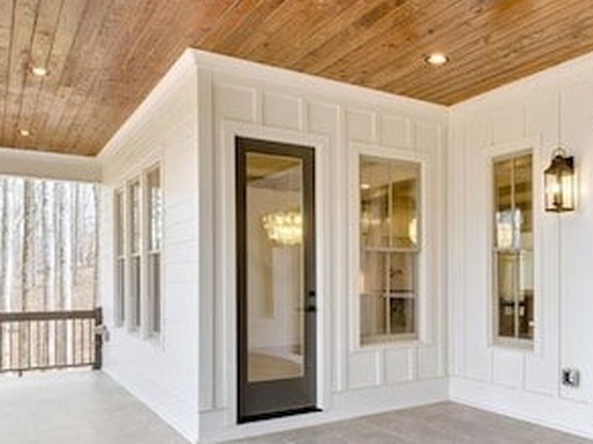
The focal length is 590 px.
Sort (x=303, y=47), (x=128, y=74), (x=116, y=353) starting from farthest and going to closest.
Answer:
(x=116, y=353)
(x=128, y=74)
(x=303, y=47)

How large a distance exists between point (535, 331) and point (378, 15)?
109 inches

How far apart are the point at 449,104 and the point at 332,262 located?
2.04m

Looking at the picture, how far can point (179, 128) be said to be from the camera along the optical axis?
211 inches

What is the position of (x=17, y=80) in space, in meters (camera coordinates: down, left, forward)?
(-1.15, 2.28, 5.75)

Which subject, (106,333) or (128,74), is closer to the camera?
(128,74)

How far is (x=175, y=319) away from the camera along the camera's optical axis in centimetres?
530

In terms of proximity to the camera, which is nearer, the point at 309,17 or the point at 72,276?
the point at 309,17

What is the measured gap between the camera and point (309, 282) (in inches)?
203

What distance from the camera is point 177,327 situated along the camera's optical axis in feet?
17.2

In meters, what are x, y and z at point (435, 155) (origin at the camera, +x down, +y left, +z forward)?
(-0.67, -1.41, 5.85)

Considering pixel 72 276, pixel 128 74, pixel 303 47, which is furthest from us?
pixel 72 276

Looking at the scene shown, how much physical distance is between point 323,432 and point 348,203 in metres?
2.01

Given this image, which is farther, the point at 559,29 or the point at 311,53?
the point at 311,53

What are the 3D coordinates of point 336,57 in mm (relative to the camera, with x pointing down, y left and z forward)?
(-1251, -345, 4765)

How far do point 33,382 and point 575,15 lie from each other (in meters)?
7.16

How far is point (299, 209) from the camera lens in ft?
17.2

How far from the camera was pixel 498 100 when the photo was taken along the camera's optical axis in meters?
5.31

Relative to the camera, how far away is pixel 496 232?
5.28 metres

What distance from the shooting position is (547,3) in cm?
359

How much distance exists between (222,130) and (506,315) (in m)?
2.91

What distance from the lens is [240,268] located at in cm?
493

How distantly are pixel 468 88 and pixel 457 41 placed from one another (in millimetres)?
1109
